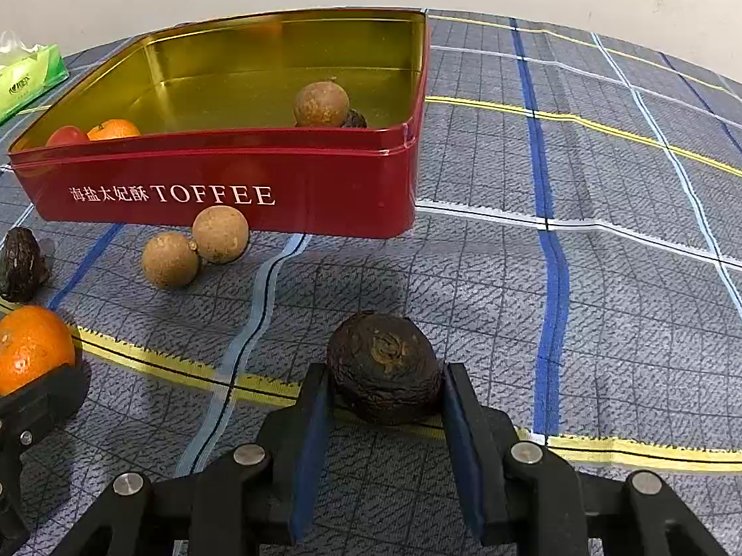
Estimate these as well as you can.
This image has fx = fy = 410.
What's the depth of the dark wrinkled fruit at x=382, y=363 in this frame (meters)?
0.111 meters.
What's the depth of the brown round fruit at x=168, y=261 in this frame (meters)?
0.139 meters.
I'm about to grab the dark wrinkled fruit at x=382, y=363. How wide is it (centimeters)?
3.0 centimeters.
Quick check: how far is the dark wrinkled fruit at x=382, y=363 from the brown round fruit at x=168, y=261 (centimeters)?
9.1 centimeters.
